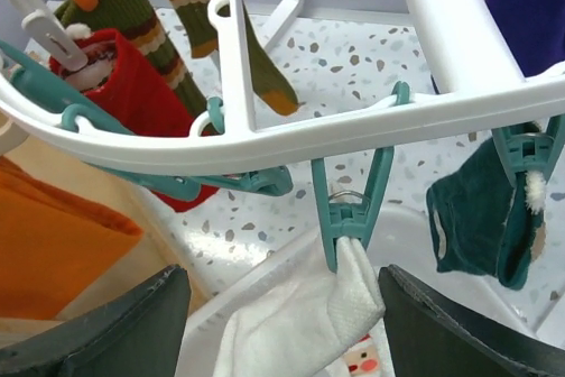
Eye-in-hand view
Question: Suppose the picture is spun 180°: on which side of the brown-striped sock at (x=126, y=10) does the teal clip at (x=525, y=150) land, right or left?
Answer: Left

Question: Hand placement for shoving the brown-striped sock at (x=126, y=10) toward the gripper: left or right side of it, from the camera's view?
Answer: Left

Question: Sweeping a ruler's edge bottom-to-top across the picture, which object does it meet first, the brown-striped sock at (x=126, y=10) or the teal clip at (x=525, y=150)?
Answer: The teal clip

